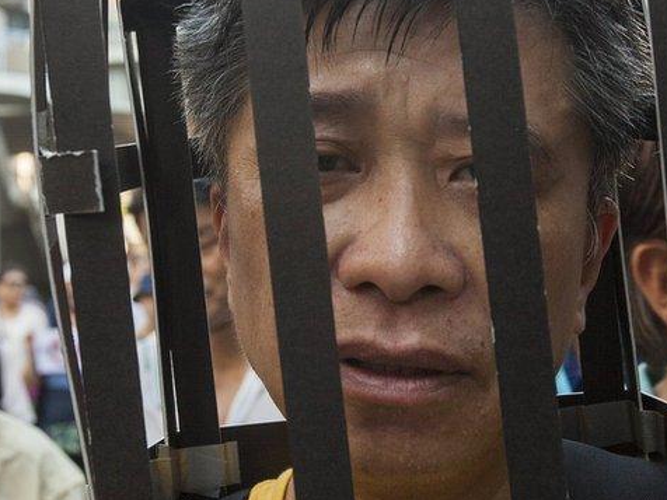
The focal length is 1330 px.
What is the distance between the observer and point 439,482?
1.33 meters

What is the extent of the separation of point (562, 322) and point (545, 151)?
0.18 metres

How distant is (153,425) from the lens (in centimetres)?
269

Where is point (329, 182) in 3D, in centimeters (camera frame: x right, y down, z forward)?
(0, -7, 131)

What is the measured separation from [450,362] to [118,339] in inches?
12.3

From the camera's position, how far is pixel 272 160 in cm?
121

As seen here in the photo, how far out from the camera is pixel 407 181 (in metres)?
1.25

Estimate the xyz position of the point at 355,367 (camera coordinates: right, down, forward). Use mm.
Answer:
(21, 114, 1281)

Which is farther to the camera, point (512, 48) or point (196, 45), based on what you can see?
point (196, 45)

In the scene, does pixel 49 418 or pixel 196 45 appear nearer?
pixel 196 45

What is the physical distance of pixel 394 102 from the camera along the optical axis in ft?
4.19

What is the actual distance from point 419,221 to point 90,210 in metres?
0.30

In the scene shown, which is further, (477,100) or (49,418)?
(49,418)

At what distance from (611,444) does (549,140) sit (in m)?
0.51

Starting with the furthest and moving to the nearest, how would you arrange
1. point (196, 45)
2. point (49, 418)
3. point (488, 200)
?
point (49, 418), point (196, 45), point (488, 200)

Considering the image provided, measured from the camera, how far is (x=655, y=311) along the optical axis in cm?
234

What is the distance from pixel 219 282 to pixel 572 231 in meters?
2.35

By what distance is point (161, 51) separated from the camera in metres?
1.56

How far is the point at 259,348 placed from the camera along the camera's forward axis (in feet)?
4.50

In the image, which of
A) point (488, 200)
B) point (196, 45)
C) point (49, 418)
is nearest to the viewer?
point (488, 200)

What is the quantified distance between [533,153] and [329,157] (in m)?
0.20

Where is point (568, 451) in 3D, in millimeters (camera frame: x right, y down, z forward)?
(265, 228, 1485)

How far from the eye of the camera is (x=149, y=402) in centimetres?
307
